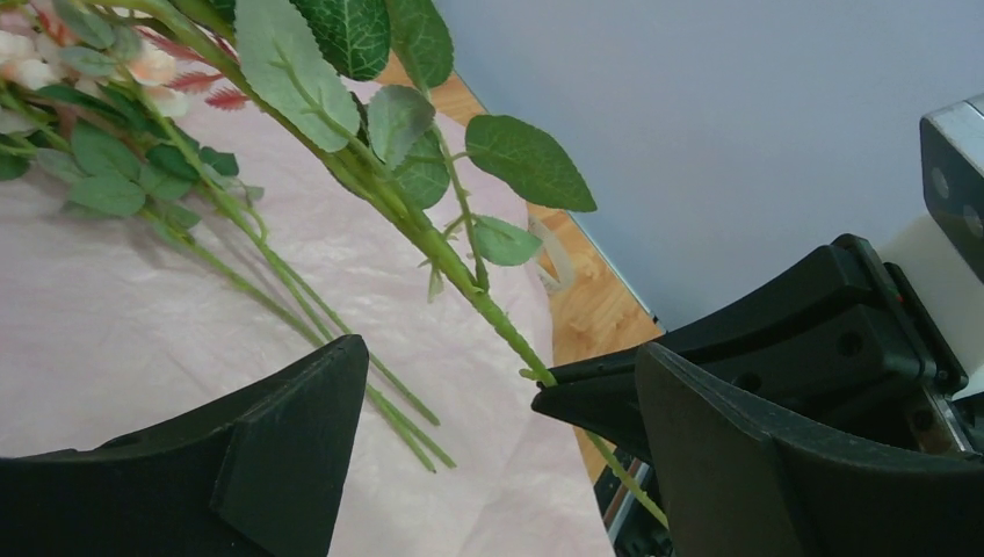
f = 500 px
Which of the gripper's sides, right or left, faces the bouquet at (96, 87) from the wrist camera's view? Left.
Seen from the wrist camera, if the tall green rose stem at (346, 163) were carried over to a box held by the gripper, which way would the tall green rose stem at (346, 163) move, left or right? Right.
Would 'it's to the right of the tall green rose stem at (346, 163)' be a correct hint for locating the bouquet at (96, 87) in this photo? No.
